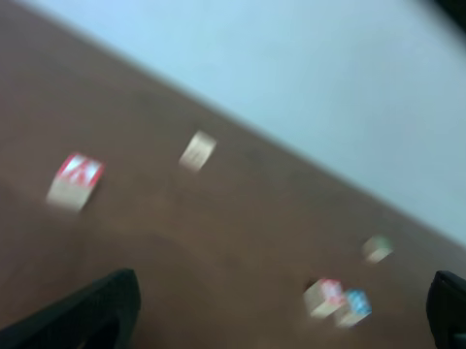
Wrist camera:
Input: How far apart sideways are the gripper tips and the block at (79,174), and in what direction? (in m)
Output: left by 0.18 m
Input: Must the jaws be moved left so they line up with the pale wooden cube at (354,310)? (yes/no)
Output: no
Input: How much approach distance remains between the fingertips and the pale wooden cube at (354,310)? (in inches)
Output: 8 in
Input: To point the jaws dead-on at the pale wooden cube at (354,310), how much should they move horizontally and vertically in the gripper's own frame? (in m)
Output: right by 0.09 m, down by 0.25 m
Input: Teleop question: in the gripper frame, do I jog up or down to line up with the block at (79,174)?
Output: down
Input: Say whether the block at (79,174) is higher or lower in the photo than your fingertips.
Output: higher
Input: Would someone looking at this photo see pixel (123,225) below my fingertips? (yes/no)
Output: no
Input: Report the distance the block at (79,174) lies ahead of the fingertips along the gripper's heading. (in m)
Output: 0.18 m
